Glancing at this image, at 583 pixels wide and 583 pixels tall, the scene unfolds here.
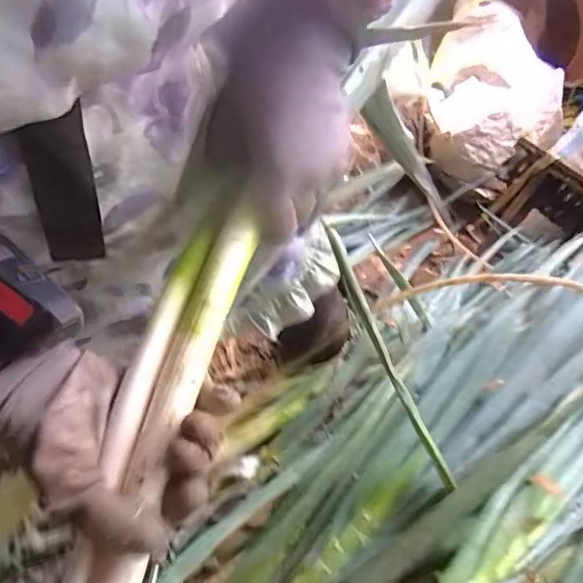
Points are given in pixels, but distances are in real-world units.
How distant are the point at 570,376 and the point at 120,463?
572 mm

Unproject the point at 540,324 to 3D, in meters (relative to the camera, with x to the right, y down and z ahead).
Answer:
(0.367, 0.050, 0.696)

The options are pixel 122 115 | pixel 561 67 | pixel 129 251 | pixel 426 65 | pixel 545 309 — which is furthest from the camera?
pixel 426 65

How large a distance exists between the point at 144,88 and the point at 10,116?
91mm

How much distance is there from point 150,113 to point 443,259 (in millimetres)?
1069

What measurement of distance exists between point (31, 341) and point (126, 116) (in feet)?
0.447

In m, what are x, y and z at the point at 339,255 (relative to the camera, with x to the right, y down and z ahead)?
(0.050, -0.035, 0.503)

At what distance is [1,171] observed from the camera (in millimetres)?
266

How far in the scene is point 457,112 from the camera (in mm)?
1280

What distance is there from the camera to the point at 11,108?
0.694 ft

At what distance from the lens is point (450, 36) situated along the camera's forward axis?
4.527 ft

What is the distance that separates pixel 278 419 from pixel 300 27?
1.804 ft

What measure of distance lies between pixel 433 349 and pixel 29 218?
557 mm

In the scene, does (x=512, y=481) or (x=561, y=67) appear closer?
(x=512, y=481)

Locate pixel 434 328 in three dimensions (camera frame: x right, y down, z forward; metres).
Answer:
(0.219, 0.058, 0.732)

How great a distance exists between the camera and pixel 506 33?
4.292 feet

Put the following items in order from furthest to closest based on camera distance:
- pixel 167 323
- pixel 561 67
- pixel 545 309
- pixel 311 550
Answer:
pixel 561 67 > pixel 545 309 > pixel 311 550 > pixel 167 323

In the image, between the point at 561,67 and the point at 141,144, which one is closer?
the point at 141,144

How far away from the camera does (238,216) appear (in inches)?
13.16

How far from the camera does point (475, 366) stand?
634mm

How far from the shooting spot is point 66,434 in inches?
10.76

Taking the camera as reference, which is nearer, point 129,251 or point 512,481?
point 129,251

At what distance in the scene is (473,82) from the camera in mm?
1282
